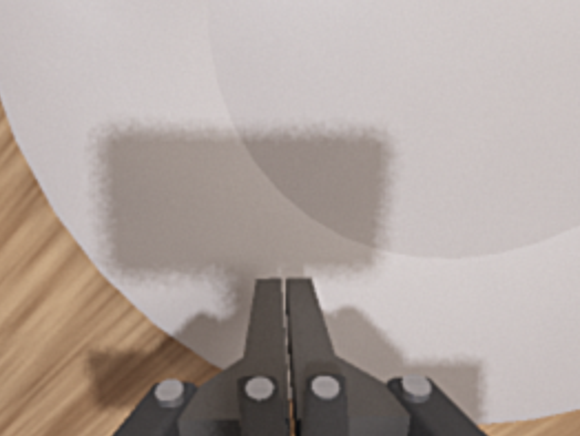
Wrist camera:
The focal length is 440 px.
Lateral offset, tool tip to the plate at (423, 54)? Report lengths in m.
Right 0.036 m.
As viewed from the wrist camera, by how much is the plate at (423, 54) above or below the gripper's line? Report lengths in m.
Up 0.057 m.
